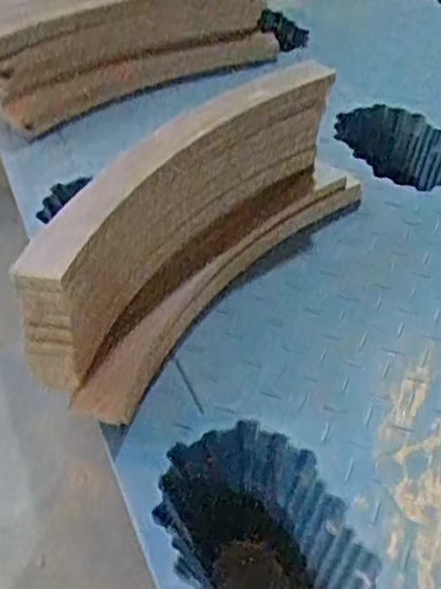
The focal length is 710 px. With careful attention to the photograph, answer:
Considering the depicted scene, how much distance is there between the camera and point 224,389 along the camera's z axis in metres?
0.649

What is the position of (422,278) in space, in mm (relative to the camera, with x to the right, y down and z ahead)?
(220, -17, 769)

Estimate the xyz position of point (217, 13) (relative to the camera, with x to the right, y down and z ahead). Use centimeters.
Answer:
(-0.3, -43.2, 114.5)

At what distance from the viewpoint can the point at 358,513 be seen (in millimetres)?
546

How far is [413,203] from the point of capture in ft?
2.862

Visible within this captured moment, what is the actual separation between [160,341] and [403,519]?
0.935 feet

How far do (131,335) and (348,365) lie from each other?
0.207 meters

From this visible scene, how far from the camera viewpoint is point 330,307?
2.410 feet

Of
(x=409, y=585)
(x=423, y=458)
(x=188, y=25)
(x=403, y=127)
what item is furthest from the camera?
(x=188, y=25)

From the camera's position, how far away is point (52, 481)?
0.766m

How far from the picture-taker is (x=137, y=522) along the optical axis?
55.7 centimetres

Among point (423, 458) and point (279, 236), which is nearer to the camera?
point (423, 458)

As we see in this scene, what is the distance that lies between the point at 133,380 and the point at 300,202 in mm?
317

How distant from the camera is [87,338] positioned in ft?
1.982

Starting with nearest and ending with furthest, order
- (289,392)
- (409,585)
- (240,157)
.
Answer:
(409,585) < (289,392) < (240,157)

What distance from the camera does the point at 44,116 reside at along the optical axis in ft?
3.414

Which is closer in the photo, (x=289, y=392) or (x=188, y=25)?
(x=289, y=392)

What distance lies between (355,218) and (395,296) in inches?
5.77

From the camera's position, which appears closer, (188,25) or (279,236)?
(279,236)

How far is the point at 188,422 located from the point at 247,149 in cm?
32.1

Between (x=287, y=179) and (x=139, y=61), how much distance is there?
44.9 cm

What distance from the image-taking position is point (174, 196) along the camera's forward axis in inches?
28.15

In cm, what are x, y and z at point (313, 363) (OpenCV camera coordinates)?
(8.9, 6.6, 67.2)
